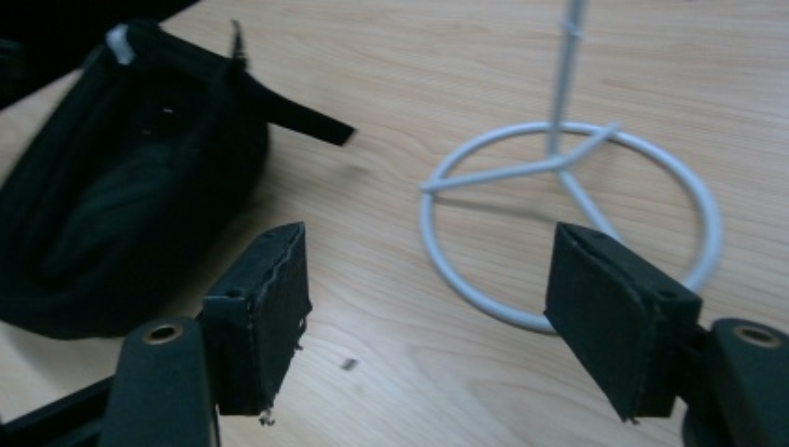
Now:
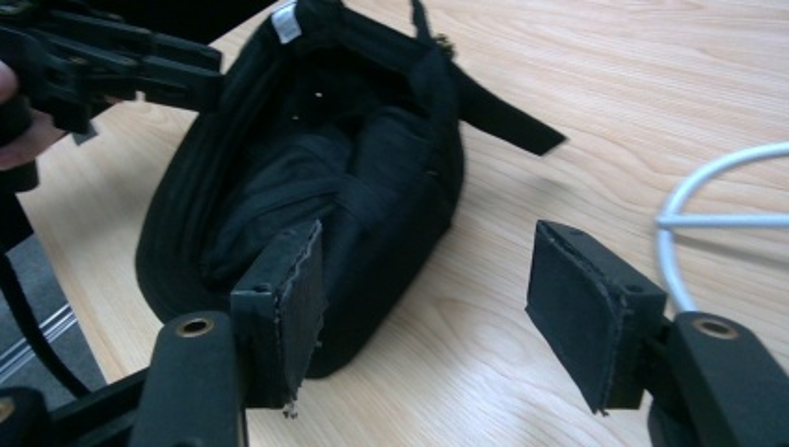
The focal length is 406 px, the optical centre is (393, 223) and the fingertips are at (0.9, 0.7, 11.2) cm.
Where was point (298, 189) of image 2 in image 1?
[136, 190]
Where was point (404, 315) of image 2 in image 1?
[210, 276]
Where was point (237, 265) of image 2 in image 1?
[73, 263]
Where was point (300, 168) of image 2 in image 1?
[140, 173]
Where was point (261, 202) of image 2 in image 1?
[98, 203]
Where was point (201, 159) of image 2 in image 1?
[43, 171]
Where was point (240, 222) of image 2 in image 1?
[77, 222]
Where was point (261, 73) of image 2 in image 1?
[104, 92]
